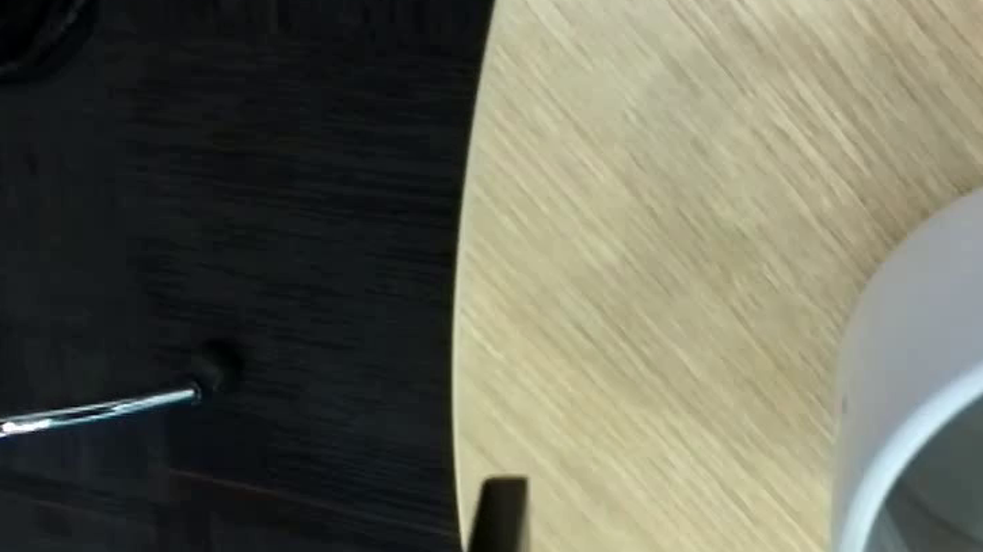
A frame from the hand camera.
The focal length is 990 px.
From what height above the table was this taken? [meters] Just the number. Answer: 0.237
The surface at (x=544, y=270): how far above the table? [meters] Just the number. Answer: 0.000
